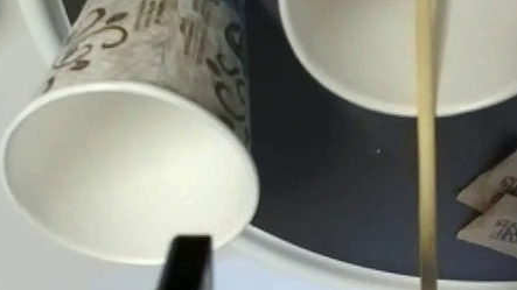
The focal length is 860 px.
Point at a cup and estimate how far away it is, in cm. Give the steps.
Position in the image: (125, 160)
Edges: (61, 49), (253, 163)
Span in pixels = √((253 − 61)² + (163 − 49)²) = 223 px
True span ≈ 7.5 cm
Depth = focal length × true span / span in pixels = 860 × 7.5 / 223 = 28.9 cm
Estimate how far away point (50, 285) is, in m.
0.57
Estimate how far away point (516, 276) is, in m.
0.51
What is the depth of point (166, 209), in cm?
32.0
